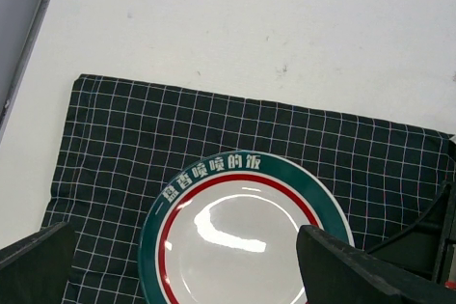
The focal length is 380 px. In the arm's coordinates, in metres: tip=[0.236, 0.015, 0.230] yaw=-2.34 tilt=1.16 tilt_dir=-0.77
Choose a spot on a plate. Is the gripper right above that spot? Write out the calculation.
Plate: at (219, 269)
Spot straight below the gripper: (195, 269)
Offset right in the picture ≈ 0.023 m
Offset up in the picture ≈ 0.000 m
Picture right, in the arm's axes = (cos(yaw), sin(yaw)) = (cos(-2.34), sin(-2.34)) = (-0.696, -0.718)
Picture up, in the arm's axes = (-sin(yaw), cos(yaw)) = (0.718, -0.696)
Move = offset right × picture right + offset up × picture up = 0.023 × (-0.696, -0.718) + 0.000 × (0.718, -0.696) = (-0.016, -0.017) m
New position = tip + move = (0.236, 0.015) + (-0.016, -0.017) = (0.220, -0.002) m
Distance to move = √((-0.016)² + (-0.017)²) = 0.023 m
Lined up (within 0.02 m)? 0.023 ≥ 0.02, so no
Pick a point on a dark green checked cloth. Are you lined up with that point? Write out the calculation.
Dark green checked cloth: at (133, 133)
Spot straight below the gripper: (195, 269)
Offset right in the picture ≈ -0.065 m
Offset up in the picture ≈ 0.135 m
Picture right, in the arm's axes = (cos(yaw), sin(yaw)) = (cos(-2.34), sin(-2.34)) = (-0.696, -0.718)
Picture up, in the arm's axes = (-sin(yaw), cos(yaw)) = (0.718, -0.696)
Move = offset right × picture right + offset up × picture up = -0.065 × (-0.696, -0.718) + 0.135 × (0.718, -0.696) = (0.142, -0.047) m
New position = tip + move = (0.236, 0.015) + (0.142, -0.047) = (0.378, -0.032) m
Distance to move = √(0.142² + (-0.047)²) = 0.150 m
Lined up (within 0.02 m)? 0.150 ≥ 0.02, so no
